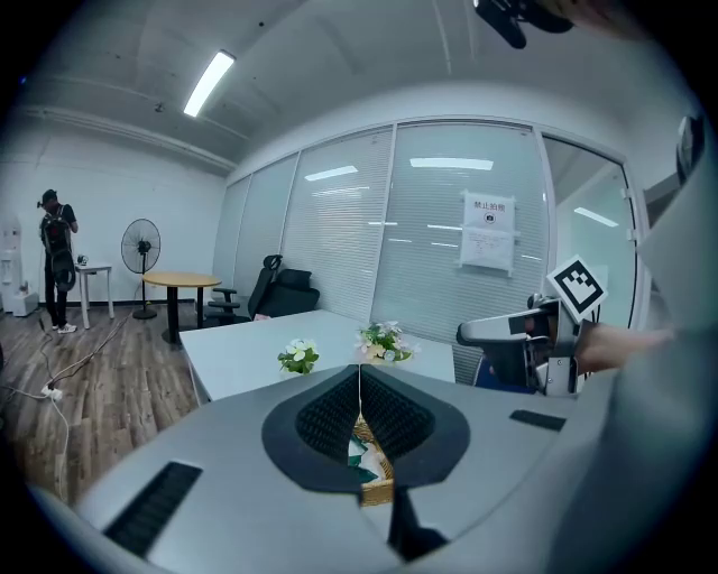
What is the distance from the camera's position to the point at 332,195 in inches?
55.00

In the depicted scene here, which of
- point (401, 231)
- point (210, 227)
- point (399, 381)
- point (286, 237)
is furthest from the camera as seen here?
point (210, 227)

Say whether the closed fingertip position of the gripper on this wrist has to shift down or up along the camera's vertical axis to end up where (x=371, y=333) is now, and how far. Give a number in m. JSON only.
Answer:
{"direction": "down", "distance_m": 0.121}

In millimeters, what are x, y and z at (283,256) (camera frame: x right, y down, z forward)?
(-759, -278, 1657)

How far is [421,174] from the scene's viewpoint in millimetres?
1049

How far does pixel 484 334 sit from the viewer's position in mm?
166

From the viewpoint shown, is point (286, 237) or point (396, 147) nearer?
point (396, 147)

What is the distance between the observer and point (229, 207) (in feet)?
8.158

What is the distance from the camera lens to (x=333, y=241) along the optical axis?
1366mm

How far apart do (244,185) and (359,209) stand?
2.386 metres

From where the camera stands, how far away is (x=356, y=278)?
49.61 inches

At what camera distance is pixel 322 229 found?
4.687ft

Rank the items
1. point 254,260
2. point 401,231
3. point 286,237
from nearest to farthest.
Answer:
point 401,231 < point 286,237 < point 254,260

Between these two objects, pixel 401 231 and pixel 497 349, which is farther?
pixel 401 231

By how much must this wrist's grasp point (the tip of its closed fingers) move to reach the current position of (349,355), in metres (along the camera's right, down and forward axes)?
(-0.040, 0.257, 0.576)

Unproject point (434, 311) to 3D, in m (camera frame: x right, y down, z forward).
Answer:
(0.488, 0.177, 1.005)

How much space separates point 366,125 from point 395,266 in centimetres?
138.8

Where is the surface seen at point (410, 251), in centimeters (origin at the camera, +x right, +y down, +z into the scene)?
(35.1, -20.9, 108.8)

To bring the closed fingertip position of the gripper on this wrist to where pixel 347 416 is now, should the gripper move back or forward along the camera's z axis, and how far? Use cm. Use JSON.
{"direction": "back", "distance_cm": 2.4}

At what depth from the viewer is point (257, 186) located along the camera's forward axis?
205.5cm

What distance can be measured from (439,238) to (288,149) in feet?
7.013

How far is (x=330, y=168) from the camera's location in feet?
4.685

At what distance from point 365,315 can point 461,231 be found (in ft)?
2.819

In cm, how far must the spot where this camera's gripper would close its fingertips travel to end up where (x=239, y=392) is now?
46.7

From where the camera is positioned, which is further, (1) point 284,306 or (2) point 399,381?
(1) point 284,306

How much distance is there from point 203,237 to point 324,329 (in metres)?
3.366

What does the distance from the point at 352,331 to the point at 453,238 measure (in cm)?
85.0
